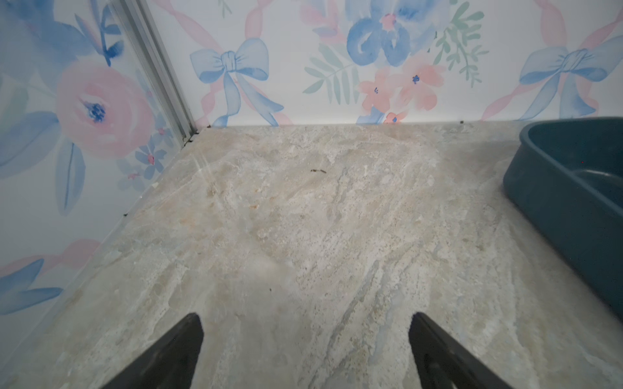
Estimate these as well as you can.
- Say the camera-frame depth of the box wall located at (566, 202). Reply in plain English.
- Around 19.0 centimetres.
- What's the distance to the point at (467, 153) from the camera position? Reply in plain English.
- 32.3 centimetres.
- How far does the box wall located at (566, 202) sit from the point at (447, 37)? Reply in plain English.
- It comes to 28.7 centimetres.
